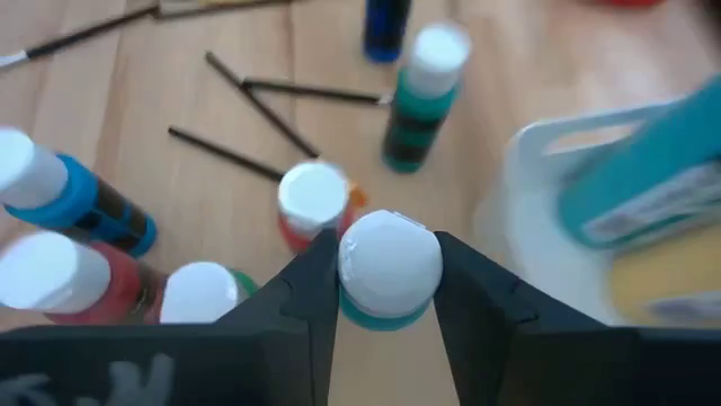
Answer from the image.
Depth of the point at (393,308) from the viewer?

0.09 m

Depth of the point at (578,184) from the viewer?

0.23 m

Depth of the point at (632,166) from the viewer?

0.18 m

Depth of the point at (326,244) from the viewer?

0.09 m

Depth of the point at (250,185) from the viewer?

0.25 m

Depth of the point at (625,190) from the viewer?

0.19 m

